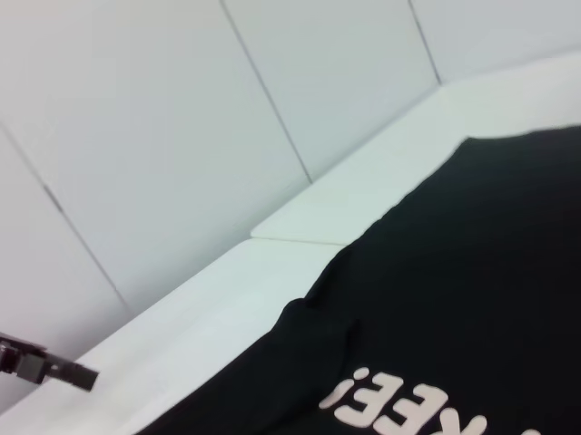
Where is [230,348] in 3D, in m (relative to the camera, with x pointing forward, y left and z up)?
(0.605, 0.073, -0.143)

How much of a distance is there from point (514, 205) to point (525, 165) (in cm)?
10.0

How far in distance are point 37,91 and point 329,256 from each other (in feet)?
1.579

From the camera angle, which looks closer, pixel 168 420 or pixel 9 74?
pixel 168 420

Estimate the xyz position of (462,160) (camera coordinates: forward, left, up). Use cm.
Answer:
(77.6, -23.3, 8.2)

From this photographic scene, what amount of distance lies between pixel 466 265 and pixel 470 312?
7.7 cm

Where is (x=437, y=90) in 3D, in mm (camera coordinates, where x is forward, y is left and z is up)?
(1202, -306, 280)

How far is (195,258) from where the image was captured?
93.4 centimetres

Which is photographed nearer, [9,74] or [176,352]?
[176,352]

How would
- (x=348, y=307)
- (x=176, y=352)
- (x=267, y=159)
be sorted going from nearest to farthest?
(x=348, y=307), (x=176, y=352), (x=267, y=159)

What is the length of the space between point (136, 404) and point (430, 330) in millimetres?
324

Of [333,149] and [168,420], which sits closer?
[168,420]

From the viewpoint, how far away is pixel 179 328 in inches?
28.15

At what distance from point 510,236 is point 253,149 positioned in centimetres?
53.7

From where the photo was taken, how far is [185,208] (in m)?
0.919

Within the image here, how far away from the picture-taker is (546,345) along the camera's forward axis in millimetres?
393

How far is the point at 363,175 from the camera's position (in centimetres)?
93.3

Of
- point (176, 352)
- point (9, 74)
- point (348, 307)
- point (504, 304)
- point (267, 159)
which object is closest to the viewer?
point (504, 304)

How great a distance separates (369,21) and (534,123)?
1.445 feet

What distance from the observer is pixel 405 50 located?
1147 millimetres

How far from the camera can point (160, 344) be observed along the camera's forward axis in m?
0.695

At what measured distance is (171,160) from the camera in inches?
35.43

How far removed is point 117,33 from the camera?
2.756ft
